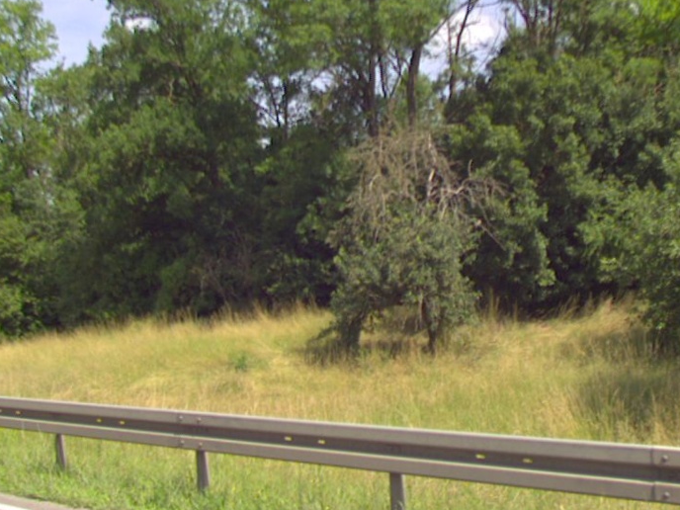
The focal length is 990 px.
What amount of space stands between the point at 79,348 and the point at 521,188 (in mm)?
23494

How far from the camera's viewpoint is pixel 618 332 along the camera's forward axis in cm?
2869

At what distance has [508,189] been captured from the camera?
105 ft

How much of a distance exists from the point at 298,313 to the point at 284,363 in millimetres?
6338

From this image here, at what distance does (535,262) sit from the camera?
3204 cm

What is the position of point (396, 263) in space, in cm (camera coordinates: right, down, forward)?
(160, 24, 2797)

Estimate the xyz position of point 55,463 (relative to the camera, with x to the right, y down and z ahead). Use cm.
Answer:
(-311, 221, 1059)

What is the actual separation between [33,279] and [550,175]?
123ft

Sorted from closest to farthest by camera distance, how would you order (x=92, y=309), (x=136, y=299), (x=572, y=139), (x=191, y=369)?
(x=191, y=369)
(x=572, y=139)
(x=136, y=299)
(x=92, y=309)

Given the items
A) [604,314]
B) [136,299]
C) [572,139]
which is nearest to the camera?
[604,314]

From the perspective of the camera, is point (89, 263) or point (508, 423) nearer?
point (508, 423)

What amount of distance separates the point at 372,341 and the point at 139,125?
21191 mm

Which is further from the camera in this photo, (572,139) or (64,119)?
(64,119)

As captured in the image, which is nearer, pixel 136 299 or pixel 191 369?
pixel 191 369

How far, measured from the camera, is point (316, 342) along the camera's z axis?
34.2 metres

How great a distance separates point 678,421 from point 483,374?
1129 cm

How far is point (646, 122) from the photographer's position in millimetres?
32822

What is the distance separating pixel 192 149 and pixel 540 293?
18.5 meters

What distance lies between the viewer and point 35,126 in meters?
71.9

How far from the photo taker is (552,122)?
32.0m

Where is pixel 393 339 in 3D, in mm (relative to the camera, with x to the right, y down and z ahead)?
(1871, 2895, 34557)

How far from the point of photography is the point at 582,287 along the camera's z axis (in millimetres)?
32977

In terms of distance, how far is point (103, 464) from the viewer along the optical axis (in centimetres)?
1051
